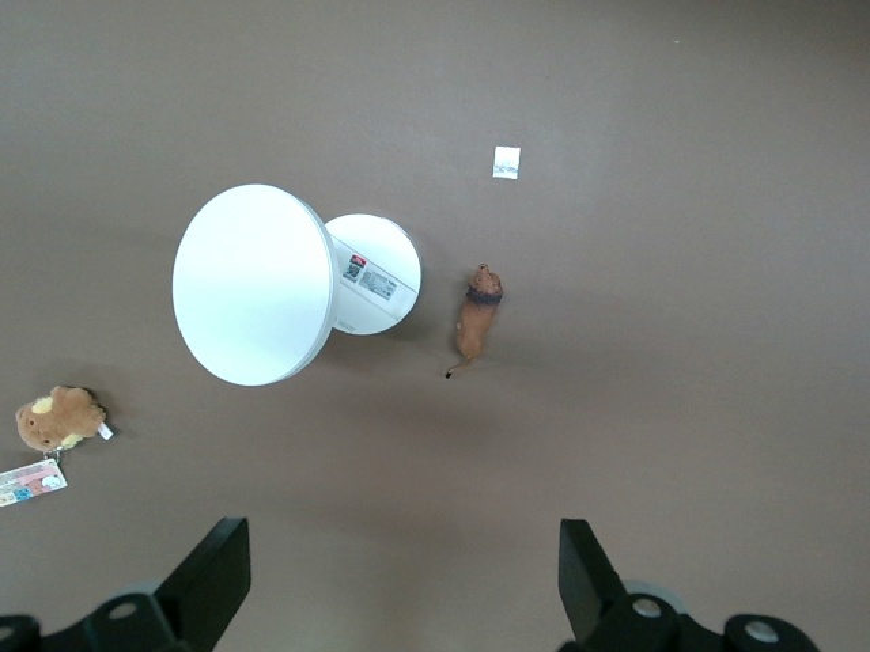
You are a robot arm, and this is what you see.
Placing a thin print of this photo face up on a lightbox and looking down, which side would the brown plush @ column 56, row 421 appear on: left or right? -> left
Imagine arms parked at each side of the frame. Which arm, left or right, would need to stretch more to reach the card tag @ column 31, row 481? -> right
